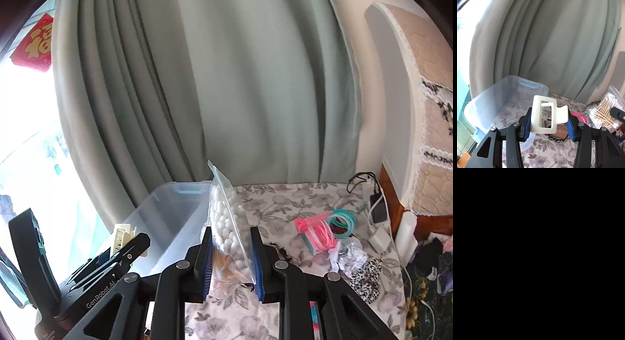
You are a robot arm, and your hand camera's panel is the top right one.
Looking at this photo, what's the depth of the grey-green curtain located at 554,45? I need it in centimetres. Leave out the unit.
42.4
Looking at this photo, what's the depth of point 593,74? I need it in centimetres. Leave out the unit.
44.6
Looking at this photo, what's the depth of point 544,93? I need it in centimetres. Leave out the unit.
31.3
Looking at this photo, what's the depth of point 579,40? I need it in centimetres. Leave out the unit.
39.8
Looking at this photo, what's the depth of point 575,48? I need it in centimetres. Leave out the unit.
42.7
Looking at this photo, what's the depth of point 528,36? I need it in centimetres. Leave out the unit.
44.4
